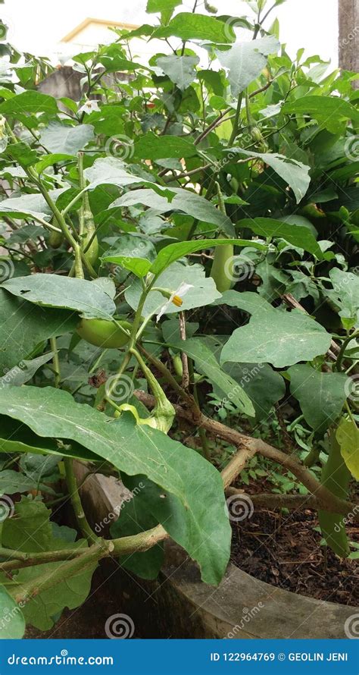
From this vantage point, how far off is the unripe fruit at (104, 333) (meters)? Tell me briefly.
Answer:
I'd estimate 1.16m.
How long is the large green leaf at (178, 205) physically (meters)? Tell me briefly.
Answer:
0.18m, roughly.
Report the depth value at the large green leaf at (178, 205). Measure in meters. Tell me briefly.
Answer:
It's 1.28m away.
